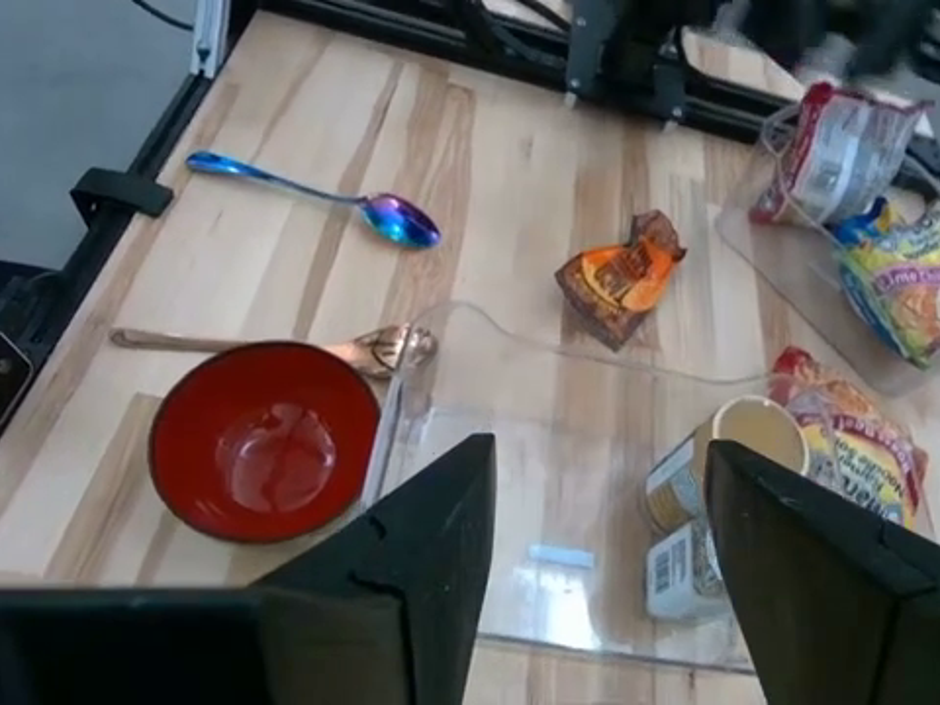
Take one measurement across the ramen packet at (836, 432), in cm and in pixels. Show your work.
True size: about 12.9 cm
Endpoints: (772, 385), (921, 494)
Size in pixels = sqrt((921 - 772)^2 + (494 - 385)^2) = 185 px
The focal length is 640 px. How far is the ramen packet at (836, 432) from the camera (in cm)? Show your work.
Distance from the camera = focal length * true size / size in pixels = 640 * 12.9 / 185 = 44.6 cm
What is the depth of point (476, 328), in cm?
47.9
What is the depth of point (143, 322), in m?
0.414
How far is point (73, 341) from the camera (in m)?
0.396
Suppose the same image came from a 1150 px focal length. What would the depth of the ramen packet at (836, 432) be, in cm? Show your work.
Distance from the camera = focal length * true size / size in pixels = 1150 * 12.9 / 185 = 80.2 cm
